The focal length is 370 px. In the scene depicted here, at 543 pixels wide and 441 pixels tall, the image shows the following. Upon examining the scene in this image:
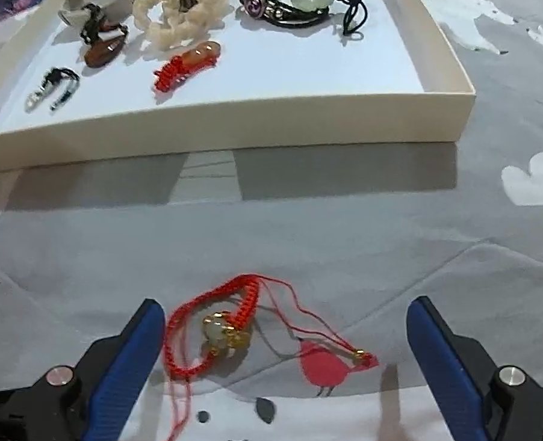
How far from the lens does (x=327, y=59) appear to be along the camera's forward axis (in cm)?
21.7

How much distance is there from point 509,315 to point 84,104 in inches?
10.70

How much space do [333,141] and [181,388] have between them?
0.433 feet

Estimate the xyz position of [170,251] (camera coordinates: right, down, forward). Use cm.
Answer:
(-4.5, 1.4, 16.1)

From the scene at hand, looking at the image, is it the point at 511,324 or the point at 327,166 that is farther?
the point at 327,166

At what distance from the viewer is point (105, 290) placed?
0.504ft

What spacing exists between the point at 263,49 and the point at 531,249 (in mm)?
200

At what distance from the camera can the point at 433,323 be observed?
0.09 m

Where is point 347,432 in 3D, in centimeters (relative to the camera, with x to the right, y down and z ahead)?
(2.7, 7.7, 11.7)

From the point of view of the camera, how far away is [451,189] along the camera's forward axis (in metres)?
0.16

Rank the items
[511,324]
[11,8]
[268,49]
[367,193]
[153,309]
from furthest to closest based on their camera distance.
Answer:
1. [11,8]
2. [268,49]
3. [367,193]
4. [511,324]
5. [153,309]

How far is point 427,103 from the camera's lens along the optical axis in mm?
153

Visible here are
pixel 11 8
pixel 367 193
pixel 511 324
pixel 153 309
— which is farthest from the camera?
pixel 11 8

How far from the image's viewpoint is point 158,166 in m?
0.19

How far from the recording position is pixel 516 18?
0.23m

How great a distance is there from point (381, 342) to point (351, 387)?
0.02 m

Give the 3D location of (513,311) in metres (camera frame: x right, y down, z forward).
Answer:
(0.102, 0.040, 0.130)

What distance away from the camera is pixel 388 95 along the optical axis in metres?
0.15

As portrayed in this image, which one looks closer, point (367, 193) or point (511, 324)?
point (511, 324)

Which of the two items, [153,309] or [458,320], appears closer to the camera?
[153,309]

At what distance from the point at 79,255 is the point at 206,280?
0.07 meters

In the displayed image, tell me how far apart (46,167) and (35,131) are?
3.5cm

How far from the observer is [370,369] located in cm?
12.8
